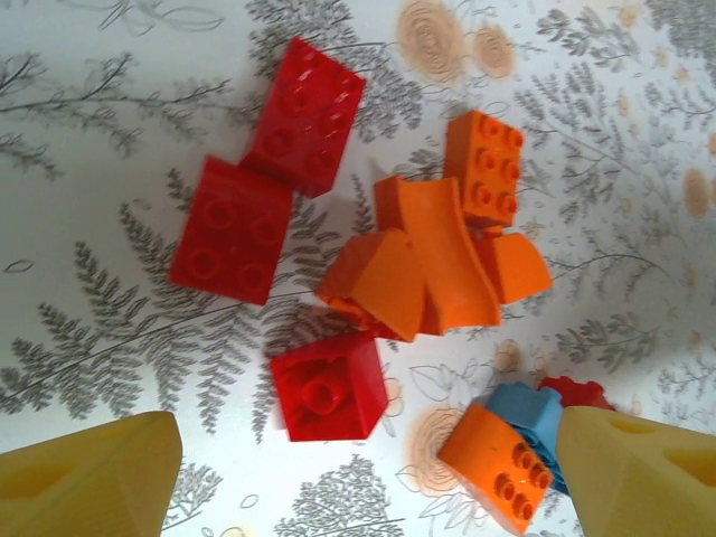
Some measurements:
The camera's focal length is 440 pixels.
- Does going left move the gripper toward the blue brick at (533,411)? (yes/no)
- No
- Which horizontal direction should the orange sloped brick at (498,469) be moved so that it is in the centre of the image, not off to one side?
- Left
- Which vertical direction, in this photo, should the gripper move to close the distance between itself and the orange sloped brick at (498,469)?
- Down
